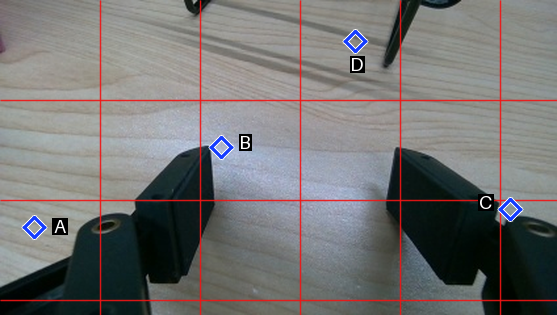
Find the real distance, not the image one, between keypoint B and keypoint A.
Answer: 0.07 m.
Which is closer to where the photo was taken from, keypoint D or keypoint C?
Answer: Keypoint C.
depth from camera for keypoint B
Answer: 0.12 m.
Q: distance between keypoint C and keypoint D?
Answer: 0.10 m.
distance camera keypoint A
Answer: 0.10 m.
